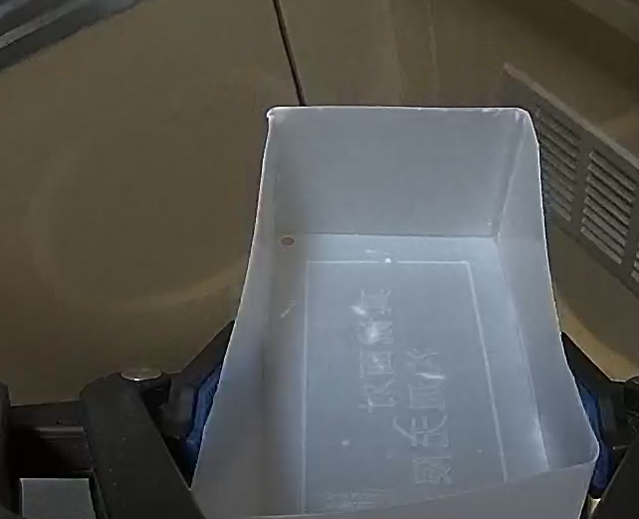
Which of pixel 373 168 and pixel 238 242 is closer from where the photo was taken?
pixel 373 168

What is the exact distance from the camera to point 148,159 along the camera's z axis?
42.1 centimetres

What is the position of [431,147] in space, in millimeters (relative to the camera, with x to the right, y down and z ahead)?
(24, -24, 158)

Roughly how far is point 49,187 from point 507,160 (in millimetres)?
307

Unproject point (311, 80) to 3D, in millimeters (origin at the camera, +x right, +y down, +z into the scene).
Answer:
(-6, -108, 444)

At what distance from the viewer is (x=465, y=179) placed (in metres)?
0.160

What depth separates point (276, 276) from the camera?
0.537ft

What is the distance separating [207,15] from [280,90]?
0.244 feet

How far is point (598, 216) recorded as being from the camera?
13.79 inches

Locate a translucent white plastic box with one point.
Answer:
(395, 318)

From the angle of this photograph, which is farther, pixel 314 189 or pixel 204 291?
pixel 204 291

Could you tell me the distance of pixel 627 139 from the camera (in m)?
0.298

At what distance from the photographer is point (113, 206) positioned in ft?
1.408

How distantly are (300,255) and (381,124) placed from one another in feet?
0.113

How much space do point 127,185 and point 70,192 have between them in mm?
36

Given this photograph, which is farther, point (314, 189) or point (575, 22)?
point (575, 22)

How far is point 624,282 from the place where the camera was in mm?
360

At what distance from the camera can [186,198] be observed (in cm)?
45.5
